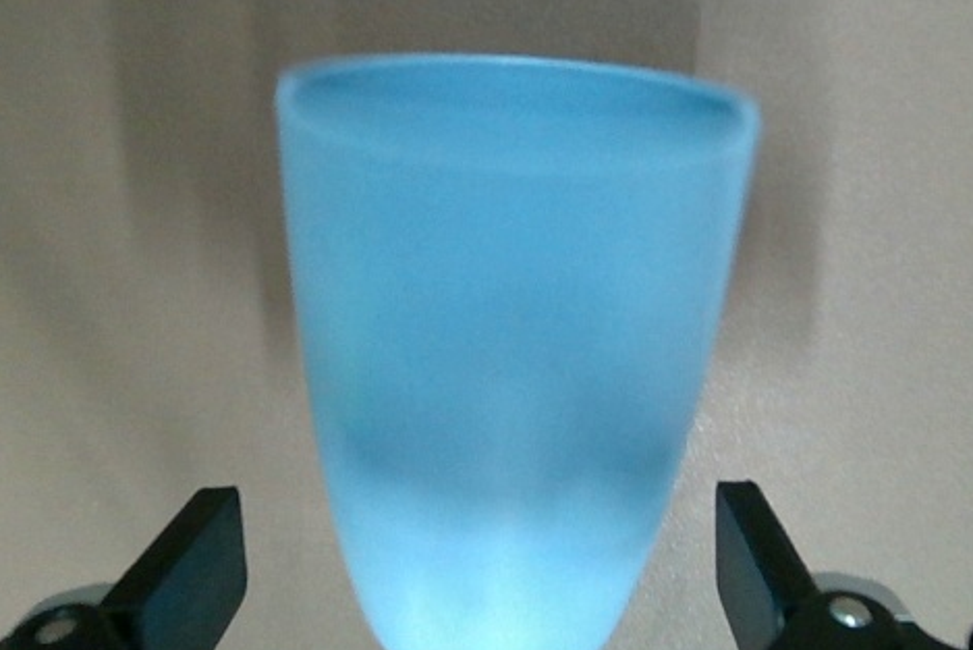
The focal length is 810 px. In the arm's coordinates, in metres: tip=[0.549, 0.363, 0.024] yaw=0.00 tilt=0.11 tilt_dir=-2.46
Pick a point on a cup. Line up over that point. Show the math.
Cup: at (513, 227)
Going straight down, the gripper lands at: (481, 507)
Offset right in the image ≈ 0.013 m
Offset up in the image ≈ 0.068 m
Image right, in the arm's axes = (cos(yaw), sin(yaw)) = (cos(0.00), sin(0.00)) = (1.000, 0.000)
Image up, in the arm's axes = (-sin(yaw), cos(yaw)) = (0.000, 1.000)
Move = offset right × image right + offset up × image up = 0.013 × (1.000, 0.000) + 0.068 × (0.000, 1.000) = (0.013, 0.068) m
Target = tip + move = (0.549, 0.363) + (0.013, 0.068) = (0.562, 0.431) m
Length of the move = √(0.013² + 0.068²) = 0.069 m
Lined up to begin with (within 0.02 m)? 0.069 ≥ 0.02, so no
